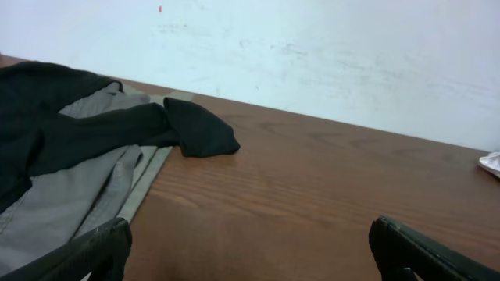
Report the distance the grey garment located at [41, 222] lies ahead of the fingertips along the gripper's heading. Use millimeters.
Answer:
104
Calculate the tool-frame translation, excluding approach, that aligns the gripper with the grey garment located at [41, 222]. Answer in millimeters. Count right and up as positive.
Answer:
(-195, -98)
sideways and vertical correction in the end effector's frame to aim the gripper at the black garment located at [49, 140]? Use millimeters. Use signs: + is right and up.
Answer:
(-232, -54)
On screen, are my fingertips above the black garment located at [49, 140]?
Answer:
no
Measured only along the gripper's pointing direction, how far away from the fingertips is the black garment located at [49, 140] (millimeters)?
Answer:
187
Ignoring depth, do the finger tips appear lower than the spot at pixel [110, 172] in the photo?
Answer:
yes
